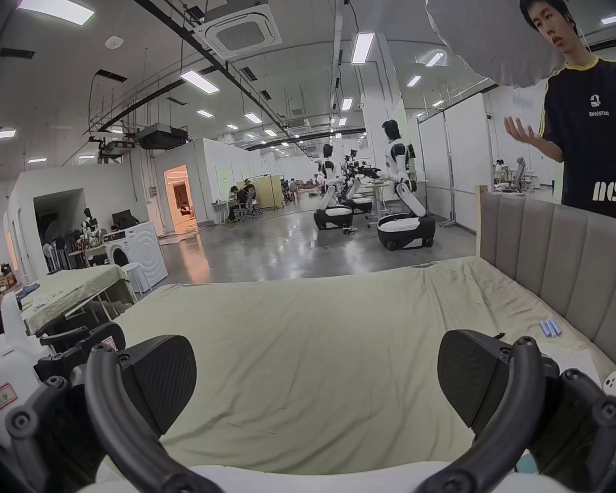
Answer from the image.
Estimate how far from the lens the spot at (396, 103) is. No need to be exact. roughly 4.9m
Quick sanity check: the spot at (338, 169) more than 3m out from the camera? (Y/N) Y
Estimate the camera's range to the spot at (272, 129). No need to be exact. roughly 7.7m
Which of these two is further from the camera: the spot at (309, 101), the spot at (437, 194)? the spot at (309, 101)
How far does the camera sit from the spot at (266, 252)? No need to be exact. roughly 3.4m
